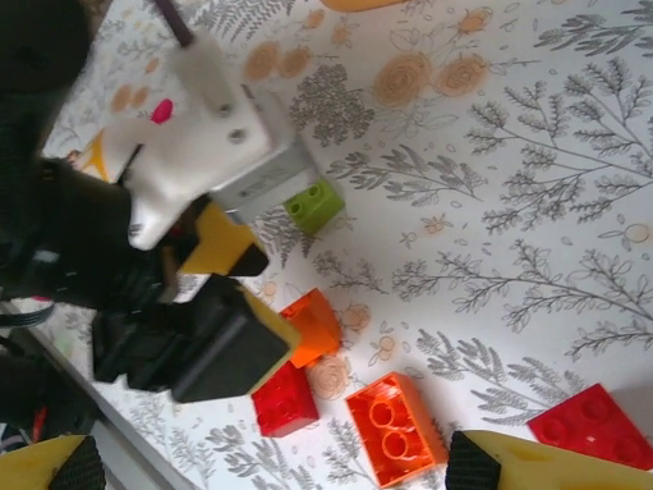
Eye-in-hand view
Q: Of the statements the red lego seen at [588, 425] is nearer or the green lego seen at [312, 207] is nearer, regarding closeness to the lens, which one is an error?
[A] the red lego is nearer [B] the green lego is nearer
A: [B] the green lego is nearer
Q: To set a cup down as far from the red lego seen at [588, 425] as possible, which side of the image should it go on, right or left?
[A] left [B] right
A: [A] left
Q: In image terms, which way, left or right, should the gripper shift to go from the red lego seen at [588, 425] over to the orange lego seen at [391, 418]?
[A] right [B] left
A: [B] left
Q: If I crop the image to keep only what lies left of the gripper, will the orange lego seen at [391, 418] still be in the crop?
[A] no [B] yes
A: [A] no
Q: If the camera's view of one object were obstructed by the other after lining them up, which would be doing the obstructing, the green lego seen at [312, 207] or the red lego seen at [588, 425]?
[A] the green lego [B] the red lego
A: [B] the red lego
